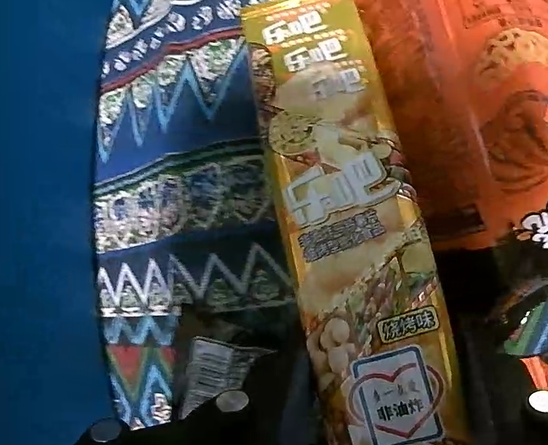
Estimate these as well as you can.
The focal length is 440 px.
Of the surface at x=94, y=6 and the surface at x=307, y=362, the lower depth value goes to the surface at x=307, y=362.
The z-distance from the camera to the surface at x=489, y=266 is 4.5 in.
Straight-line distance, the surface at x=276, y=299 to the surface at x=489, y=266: 3.0 in.
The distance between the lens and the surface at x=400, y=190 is 4.0 in.
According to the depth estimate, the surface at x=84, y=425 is 6.2 in from the camera.
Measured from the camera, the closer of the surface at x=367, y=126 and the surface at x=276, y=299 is the surface at x=367, y=126.
